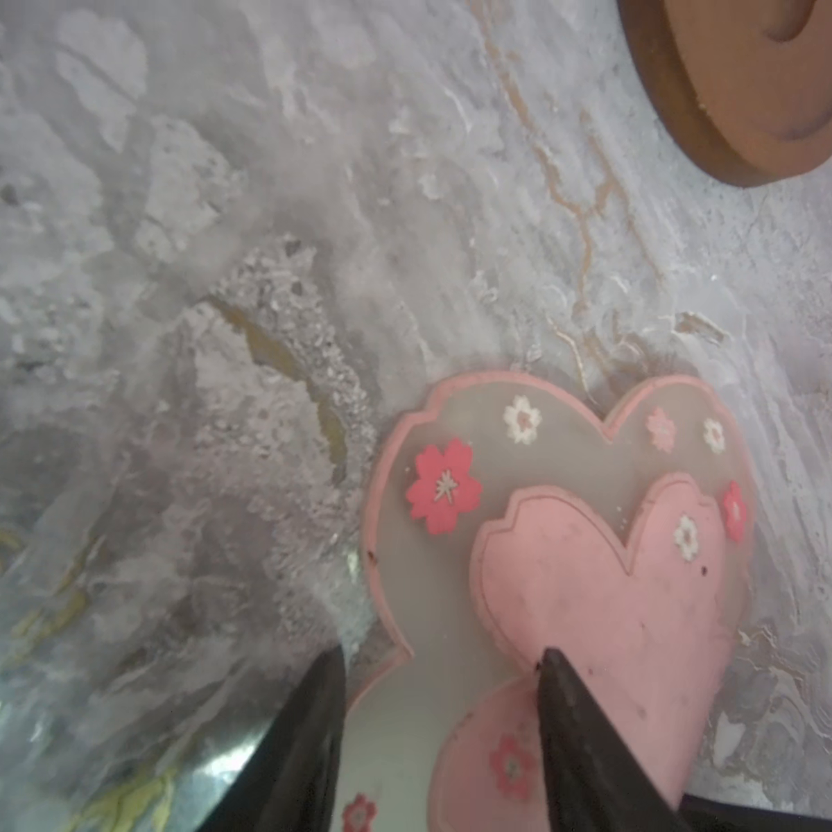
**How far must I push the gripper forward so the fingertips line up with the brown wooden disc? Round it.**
0.08 m

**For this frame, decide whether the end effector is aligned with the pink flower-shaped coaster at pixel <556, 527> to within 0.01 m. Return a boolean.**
false

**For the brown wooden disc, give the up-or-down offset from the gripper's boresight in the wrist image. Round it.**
up: 0.11 m

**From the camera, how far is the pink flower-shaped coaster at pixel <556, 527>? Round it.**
0.11 m

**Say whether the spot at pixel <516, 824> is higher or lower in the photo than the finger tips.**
lower

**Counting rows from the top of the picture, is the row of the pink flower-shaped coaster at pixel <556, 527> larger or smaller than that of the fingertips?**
smaller

